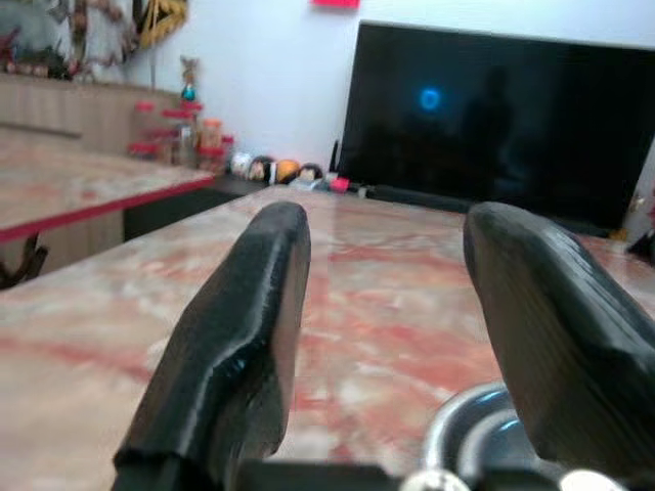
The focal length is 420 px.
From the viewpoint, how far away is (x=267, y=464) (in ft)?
0.168

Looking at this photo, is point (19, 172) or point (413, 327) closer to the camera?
point (413, 327)

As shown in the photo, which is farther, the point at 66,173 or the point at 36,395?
the point at 66,173

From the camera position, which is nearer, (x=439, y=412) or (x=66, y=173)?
(x=439, y=412)

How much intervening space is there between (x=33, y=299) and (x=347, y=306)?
0.869 ft

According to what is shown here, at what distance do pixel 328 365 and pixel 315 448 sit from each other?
80 mm

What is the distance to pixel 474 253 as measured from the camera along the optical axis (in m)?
0.094

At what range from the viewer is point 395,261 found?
525mm

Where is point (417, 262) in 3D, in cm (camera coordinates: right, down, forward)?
(11.7, 2.8, 53.0)

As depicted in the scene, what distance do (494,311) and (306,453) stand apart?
166 millimetres

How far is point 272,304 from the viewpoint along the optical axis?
0.060 metres

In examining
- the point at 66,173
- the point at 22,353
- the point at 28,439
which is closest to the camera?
the point at 28,439

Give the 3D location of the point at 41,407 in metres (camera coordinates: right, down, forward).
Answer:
(-0.155, 0.091, 0.224)

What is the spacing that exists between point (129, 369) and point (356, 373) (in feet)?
0.493

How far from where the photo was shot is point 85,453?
19.7 centimetres

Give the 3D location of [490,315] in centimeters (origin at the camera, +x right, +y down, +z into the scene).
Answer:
(3.5, 1.6, 8.6)

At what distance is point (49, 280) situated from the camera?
0.368 metres

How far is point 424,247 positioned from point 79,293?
0.434 metres

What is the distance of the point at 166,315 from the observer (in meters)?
0.333

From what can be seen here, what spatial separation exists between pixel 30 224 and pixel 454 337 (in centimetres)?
53.7

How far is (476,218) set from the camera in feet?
0.306

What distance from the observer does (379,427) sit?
236 millimetres

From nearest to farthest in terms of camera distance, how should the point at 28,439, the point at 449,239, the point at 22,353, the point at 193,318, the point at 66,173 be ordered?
the point at 193,318
the point at 28,439
the point at 22,353
the point at 449,239
the point at 66,173
